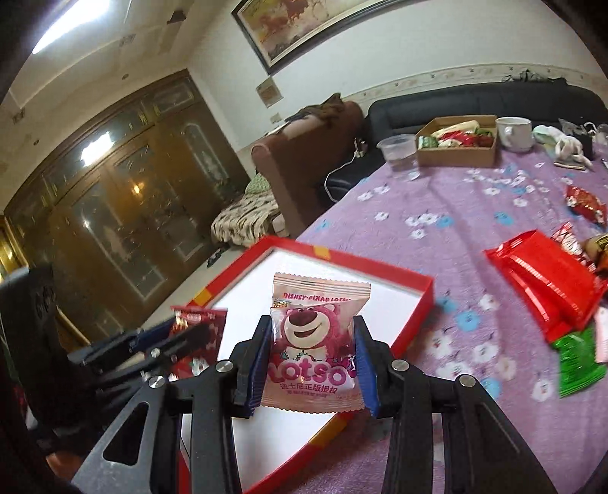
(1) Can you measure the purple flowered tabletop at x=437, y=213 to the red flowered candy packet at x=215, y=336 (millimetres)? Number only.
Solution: 289
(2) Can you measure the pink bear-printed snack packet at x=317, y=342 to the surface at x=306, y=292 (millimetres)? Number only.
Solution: 31
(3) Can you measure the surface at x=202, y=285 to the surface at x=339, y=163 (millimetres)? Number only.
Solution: 1837
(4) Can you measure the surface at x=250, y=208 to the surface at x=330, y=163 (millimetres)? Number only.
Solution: 1048
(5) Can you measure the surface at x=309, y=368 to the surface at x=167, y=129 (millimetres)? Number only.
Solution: 3345
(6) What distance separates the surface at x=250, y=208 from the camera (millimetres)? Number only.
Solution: 2179
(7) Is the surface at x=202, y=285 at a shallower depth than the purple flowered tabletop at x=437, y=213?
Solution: no
